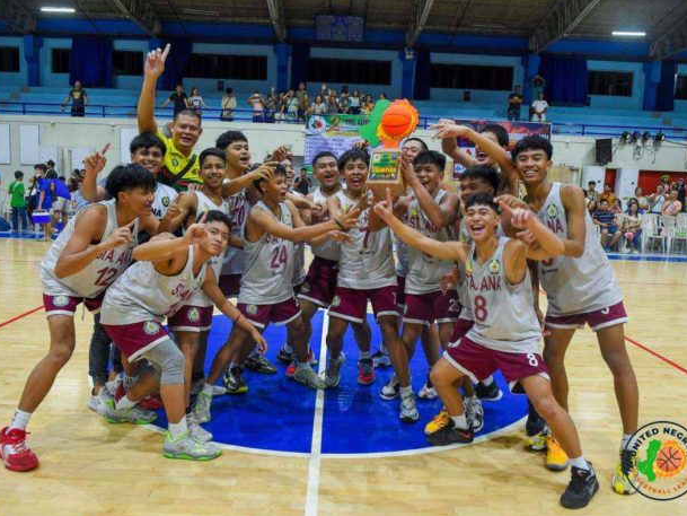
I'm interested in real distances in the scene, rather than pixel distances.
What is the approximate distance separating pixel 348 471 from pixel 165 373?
4.25ft

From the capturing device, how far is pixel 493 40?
23715 mm

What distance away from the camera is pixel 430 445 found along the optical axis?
12.7ft

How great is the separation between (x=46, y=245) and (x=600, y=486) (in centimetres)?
1359

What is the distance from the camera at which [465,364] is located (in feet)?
11.6

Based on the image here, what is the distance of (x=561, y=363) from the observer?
3743 millimetres

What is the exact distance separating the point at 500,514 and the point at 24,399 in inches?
115

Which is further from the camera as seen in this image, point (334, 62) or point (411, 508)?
point (334, 62)

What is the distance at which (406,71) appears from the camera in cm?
2383

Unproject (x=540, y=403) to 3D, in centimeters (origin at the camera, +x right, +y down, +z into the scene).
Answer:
(114, 84, 325)

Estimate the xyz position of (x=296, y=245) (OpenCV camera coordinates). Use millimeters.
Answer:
(-429, -113, 5102)

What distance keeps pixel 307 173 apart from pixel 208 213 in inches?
575

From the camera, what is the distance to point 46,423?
404 cm

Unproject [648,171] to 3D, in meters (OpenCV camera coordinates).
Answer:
(11.15, -3.18, 20.62)

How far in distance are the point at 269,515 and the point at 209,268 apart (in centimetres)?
175

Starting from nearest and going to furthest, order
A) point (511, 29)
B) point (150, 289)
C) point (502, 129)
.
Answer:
point (150, 289)
point (502, 129)
point (511, 29)

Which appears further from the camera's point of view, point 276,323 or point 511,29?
point 511,29

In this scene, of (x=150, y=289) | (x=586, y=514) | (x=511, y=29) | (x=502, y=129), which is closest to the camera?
(x=586, y=514)

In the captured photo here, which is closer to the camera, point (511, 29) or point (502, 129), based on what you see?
point (502, 129)

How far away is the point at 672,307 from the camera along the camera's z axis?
885cm

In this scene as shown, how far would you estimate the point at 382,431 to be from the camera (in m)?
4.06

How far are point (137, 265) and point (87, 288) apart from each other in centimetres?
42

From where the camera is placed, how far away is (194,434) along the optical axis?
375 centimetres
